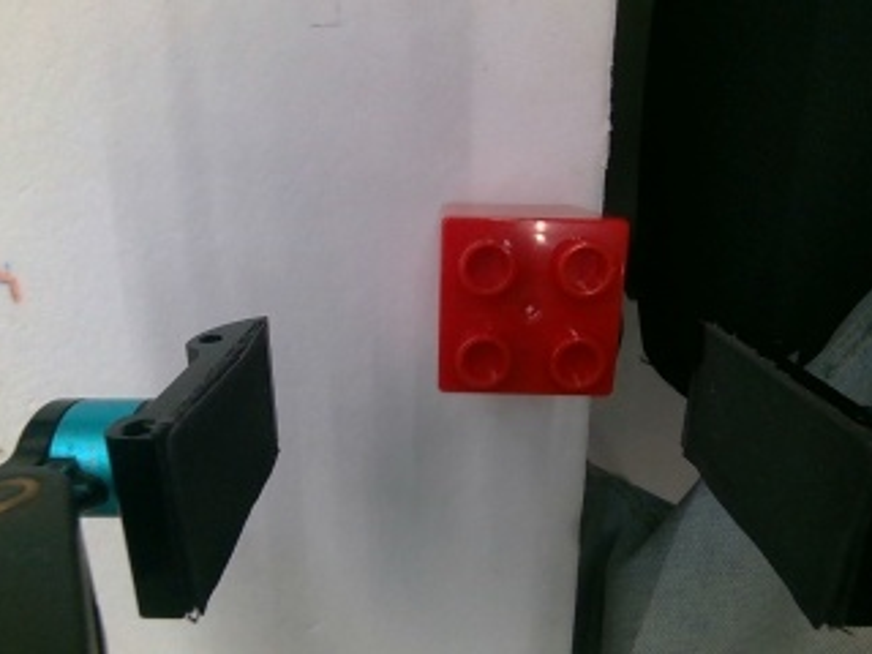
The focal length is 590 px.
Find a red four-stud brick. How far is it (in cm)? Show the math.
Location: (532, 301)
Edges: (440, 302), (622, 302)
Size in the image = 622 − 440 = 182 px
Real size ≈ 3.1 cm
Distance = focal length × real size / size in the image = 590 × 3.1 / 182 = 10.0 cm
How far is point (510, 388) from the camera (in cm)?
10.4
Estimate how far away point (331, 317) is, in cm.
14.6
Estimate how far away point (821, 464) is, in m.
0.070
